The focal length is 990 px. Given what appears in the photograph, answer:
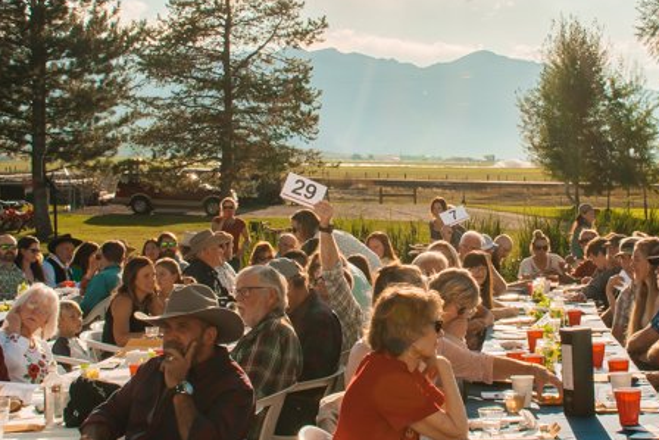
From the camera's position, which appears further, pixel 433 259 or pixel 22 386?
pixel 433 259

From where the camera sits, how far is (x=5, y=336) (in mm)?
5862

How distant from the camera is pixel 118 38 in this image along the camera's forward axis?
35.1 metres

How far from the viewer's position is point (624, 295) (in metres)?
7.92

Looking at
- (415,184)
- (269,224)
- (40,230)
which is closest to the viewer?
(269,224)

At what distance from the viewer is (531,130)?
30.8m

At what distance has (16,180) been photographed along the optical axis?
153ft

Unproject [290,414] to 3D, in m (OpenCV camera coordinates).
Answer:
(-0.21, 1.10, 5.66)

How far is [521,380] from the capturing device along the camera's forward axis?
4.34 m

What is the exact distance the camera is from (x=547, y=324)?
6874 mm

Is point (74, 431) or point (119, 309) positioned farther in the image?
point (119, 309)

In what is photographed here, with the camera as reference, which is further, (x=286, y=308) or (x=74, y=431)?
(x=286, y=308)

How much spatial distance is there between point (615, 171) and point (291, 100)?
13.7 m

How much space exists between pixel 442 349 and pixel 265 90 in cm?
3352

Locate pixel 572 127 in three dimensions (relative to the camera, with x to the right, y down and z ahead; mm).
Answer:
(7329, -2790, 29129)

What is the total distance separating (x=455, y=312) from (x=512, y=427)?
969 millimetres

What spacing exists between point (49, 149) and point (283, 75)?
29.5 feet

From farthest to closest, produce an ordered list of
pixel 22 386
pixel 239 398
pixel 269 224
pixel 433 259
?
1. pixel 269 224
2. pixel 433 259
3. pixel 22 386
4. pixel 239 398

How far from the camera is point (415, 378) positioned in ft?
12.0

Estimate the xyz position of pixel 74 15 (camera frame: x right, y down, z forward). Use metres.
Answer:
(-8.69, -7.02, 34.62)

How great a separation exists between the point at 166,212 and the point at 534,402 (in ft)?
121

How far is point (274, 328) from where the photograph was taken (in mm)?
5269

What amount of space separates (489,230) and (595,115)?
528 inches
